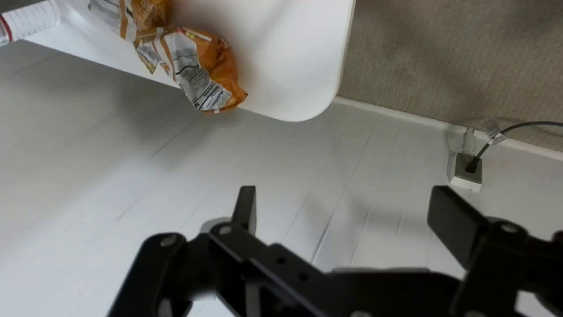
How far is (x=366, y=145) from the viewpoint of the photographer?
1.084 m

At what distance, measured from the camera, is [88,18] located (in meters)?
0.506

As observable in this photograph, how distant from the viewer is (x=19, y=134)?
0.989 m

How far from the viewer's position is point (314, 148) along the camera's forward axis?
3.512 ft

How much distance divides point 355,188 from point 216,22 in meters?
0.663

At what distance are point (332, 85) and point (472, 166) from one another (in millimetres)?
741

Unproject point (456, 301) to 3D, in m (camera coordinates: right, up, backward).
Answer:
(0.040, -0.032, -0.074)

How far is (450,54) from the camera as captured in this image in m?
1.010

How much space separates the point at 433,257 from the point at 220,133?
757mm

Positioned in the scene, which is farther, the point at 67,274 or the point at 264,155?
the point at 264,155

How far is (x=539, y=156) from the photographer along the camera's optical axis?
1041 millimetres

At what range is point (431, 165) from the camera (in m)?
1.016

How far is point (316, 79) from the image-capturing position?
1.280 feet

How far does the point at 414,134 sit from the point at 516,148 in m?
0.325

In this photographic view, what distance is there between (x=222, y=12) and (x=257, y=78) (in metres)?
0.090

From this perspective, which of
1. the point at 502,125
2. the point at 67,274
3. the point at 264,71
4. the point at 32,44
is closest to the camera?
the point at 264,71

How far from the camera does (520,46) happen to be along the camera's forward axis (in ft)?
2.995

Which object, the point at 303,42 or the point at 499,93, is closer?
the point at 303,42

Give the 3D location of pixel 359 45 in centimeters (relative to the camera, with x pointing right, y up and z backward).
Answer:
(26.4, 39.9, -111.6)

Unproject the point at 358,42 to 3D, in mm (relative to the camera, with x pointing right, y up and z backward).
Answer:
(258, 408, -1111)

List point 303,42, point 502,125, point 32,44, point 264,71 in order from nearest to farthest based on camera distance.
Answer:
point 303,42 < point 264,71 < point 32,44 < point 502,125

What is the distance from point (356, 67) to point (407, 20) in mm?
233
